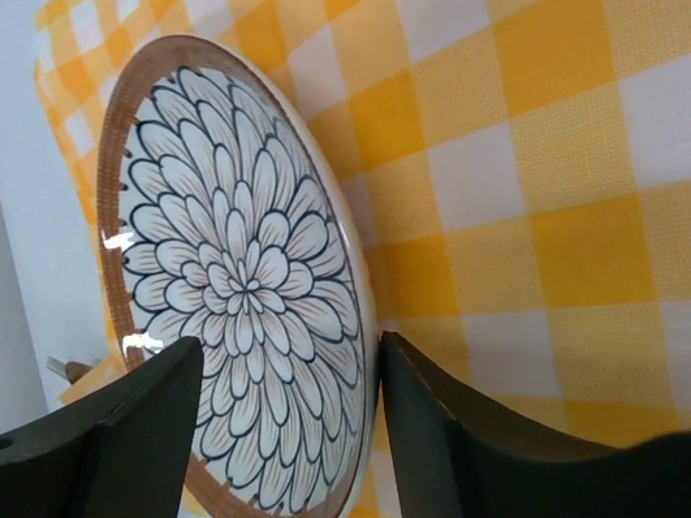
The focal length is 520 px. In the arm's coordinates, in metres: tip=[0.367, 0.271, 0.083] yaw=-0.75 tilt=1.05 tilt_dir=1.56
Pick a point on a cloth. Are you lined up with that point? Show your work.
Cloth: at (515, 119)
Going straight down, the gripper lands at: (385, 319)
Error right in the image ≈ 0.045 m
Error up in the image ≈ 0.062 m
Image right, in the arm's axes = (cos(yaw), sin(yaw)) = (cos(-0.75), sin(-0.75)) = (0.732, -0.682)
Image up, in the arm's axes = (-sin(yaw), cos(yaw)) = (0.682, 0.732)
Move = error right * image right + error up * image up = 0.045 * (0.732, -0.682) + 0.062 * (0.682, 0.732) = (0.075, 0.015) m
Target = tip + move = (0.367, 0.271) + (0.075, 0.015) = (0.442, 0.286) m
Length of the move = sqrt(0.075^2 + 0.015^2) = 0.076 m
Lined up (within 0.02 m)? 0.076 >= 0.02, so no
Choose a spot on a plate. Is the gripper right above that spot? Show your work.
Plate: at (232, 247)
Going straight down, the gripper lands at: (385, 319)
Error right in the image ≈ -0.084 m
Error up in the image ≈ 0.018 m
Image right, in the arm's axes = (cos(yaw), sin(yaw)) = (cos(-0.75), sin(-0.75)) = (0.732, -0.682)
Image up, in the arm's axes = (-sin(yaw), cos(yaw)) = (0.682, 0.732)
Move = error right * image right + error up * image up = -0.084 * (0.732, -0.682) + 0.018 * (0.682, 0.732) = (-0.049, 0.070) m
Target = tip + move = (0.367, 0.271) + (-0.049, 0.070) = (0.318, 0.341) m
Length of the move = sqrt((-0.049)^2 + 0.070^2) = 0.085 m
Lined up (within 0.02 m)? 0.085 >= 0.02, so no
